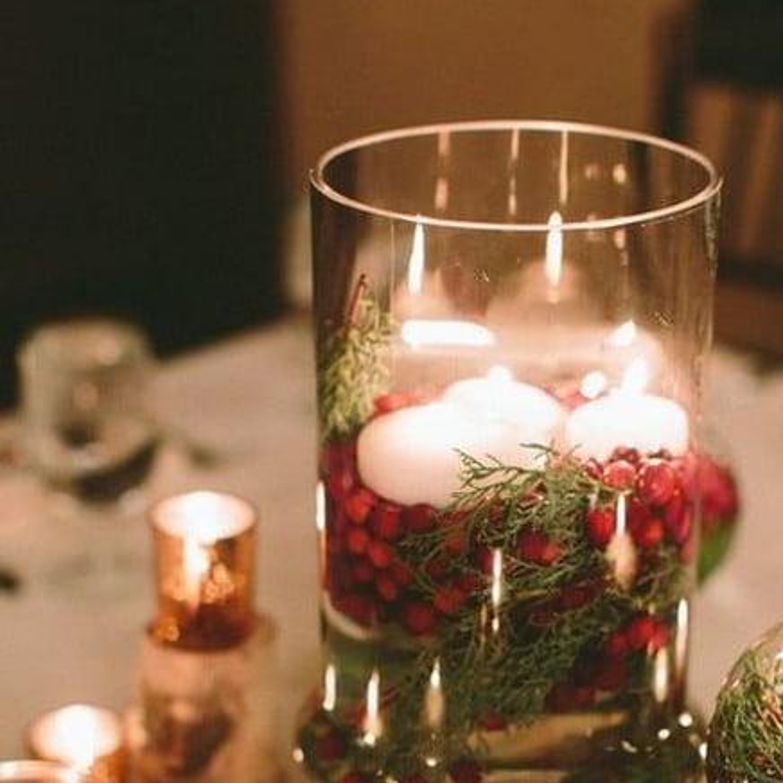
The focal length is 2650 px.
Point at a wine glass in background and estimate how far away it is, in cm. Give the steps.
Pixel: (88, 442)
Edges: (85, 320), (99, 593)
Span in the image = sqrt((99 - 85)^2 + (593 - 320)^2) = 273 px
Physical span ≈ 16.5 cm
Distance = focal length * physical span / span in the image = 2650 * 16.5 / 273 = 160.2 cm
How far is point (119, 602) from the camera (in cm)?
158.5
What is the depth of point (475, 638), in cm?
111.7
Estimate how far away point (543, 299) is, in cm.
113.8
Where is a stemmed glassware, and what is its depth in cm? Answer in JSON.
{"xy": [509, 471], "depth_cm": 109.0}
